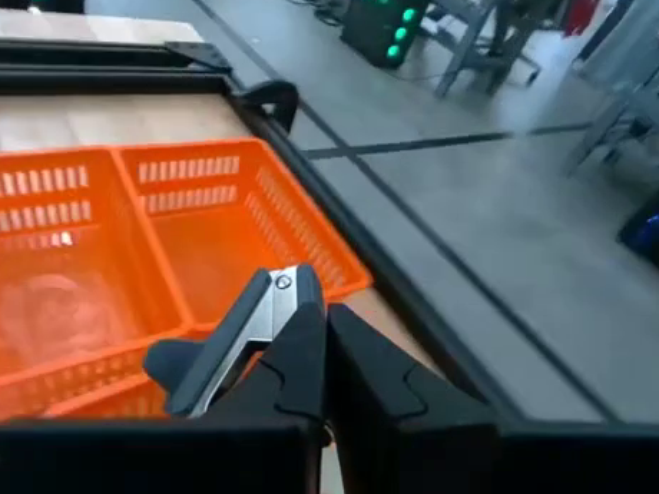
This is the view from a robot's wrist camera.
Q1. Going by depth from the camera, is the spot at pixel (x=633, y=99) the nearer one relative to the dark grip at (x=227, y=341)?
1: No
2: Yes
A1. 1

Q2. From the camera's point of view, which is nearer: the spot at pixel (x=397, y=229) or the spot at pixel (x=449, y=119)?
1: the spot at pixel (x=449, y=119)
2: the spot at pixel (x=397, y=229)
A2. 2

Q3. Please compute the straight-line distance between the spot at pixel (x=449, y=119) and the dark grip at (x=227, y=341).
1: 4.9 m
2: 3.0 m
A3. 2

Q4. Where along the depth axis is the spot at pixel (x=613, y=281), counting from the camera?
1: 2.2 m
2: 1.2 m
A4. 1

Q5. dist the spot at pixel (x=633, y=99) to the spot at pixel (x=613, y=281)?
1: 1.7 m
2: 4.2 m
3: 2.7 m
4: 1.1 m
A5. 4

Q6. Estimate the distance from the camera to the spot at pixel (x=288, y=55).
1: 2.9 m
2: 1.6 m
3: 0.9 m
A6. 1

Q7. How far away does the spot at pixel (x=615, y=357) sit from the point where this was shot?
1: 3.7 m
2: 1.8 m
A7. 2

